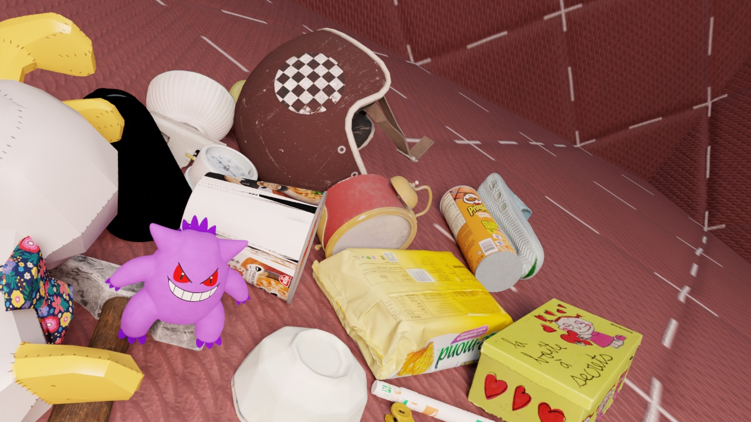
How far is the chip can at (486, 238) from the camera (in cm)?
90.2
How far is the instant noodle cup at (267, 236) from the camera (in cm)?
55.8
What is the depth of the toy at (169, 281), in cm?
40.3
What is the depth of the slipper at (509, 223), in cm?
97.9
